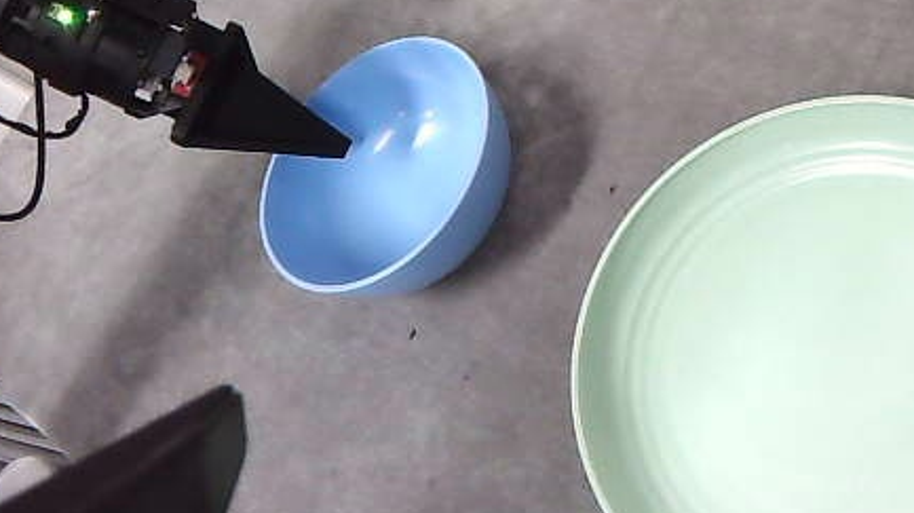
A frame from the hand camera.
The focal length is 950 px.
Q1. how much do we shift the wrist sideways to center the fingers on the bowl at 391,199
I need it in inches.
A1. For the bowl at 391,199: 4.2 inches to the left.

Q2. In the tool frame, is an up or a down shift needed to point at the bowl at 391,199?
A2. For pointing at the bowl at 391,199, the required vertical shift in the gripper's own frame is down.

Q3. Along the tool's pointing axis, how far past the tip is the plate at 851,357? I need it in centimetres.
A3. Estimated 20.1 centimetres.

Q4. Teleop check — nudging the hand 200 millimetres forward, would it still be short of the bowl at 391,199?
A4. Yes

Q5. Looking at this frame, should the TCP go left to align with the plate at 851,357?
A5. No

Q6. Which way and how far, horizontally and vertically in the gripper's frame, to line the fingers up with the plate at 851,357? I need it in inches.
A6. In gripper coordinates, pointing the fingers straight at the plate at 851,357 calls for a shift of 3.7 inches to the right and 4.5 inches down.

